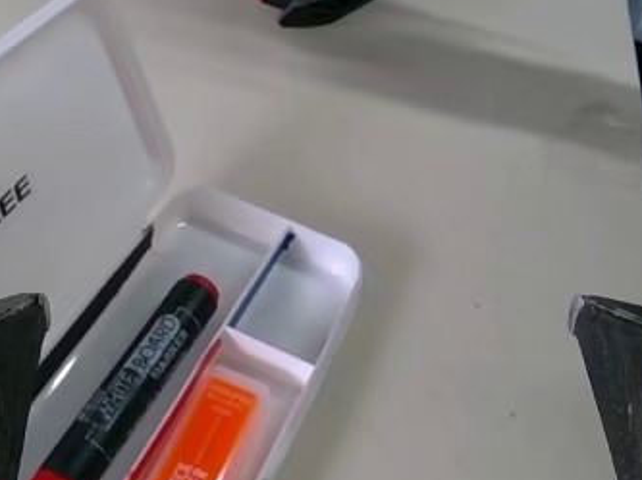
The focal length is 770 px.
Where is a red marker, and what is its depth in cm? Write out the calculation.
Position in the image: (99, 430)
Opposite edges: (77, 415), (120, 444)
Apparent span = sqrt((120 - 77)^2 + (444 - 415)^2) = 52 px
Physical span ≈ 1.7 cm
Distance = focal length * physical span / apparent span = 770 * 1.7 / 52 = 25.2 cm
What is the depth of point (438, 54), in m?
0.436
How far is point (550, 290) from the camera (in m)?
0.327
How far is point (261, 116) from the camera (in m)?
0.379
